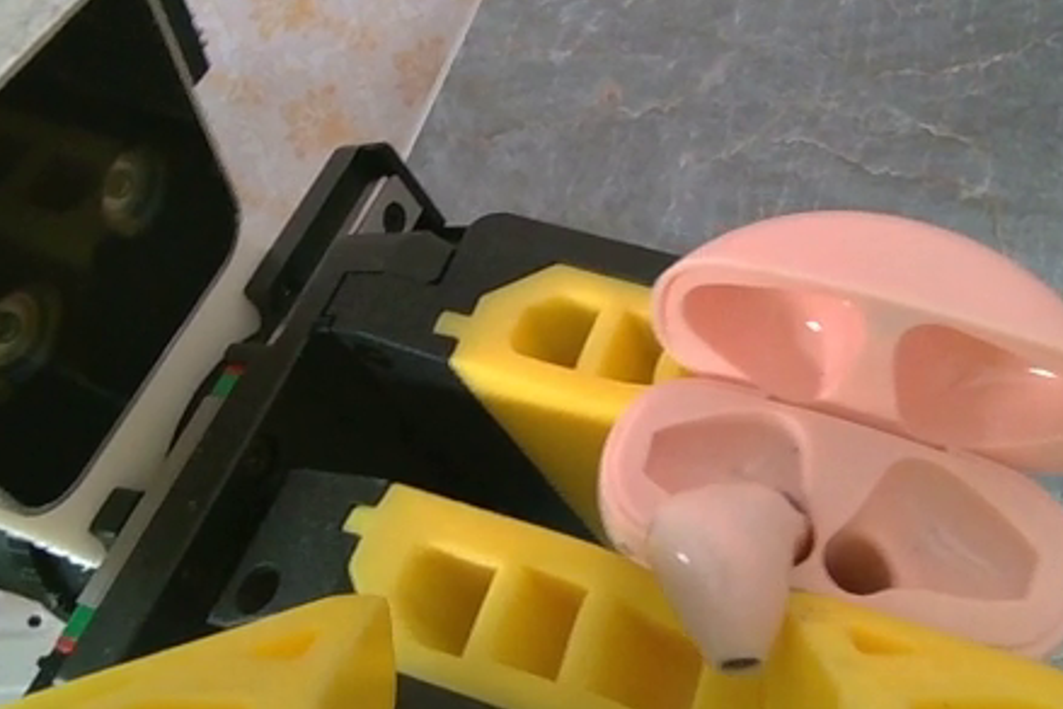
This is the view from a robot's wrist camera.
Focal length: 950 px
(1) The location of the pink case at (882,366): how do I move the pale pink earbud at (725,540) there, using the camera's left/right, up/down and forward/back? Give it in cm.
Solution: Right 1.8 centimeters, up 1.5 centimeters, forward 1.2 centimeters.
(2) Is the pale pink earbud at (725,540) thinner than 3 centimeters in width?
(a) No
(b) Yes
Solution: b
